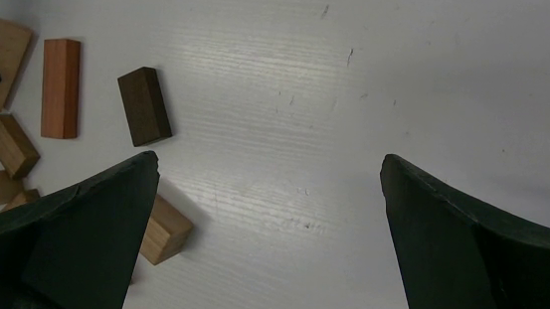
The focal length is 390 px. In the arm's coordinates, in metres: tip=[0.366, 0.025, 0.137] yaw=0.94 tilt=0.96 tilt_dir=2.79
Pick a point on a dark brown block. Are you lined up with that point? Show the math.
Dark brown block: pixel (140, 90)
Going straight down, the gripper lands at: (345, 145)
Error right in the picture ≈ -0.161 m
Error up in the picture ≈ 0.041 m
Picture right, in the arm's axes = (cos(yaw), sin(yaw)) = (cos(0.94), sin(0.94)) = (0.590, 0.808)
Picture up, in the arm's axes = (-sin(yaw), cos(yaw)) = (-0.808, 0.590)
Move = error right · picture right + error up · picture up = -0.161 · (0.590, 0.808) + 0.041 · (-0.808, 0.590) = (-0.128, -0.106) m
Goal = tip + move = (0.366, 0.025) + (-0.128, -0.106) = (0.238, -0.081) m
Length of the move = √((-0.128)² + (-0.106)²) = 0.166 m
Lined up (within 0.02 m)? 0.166 ≥ 0.02, so no
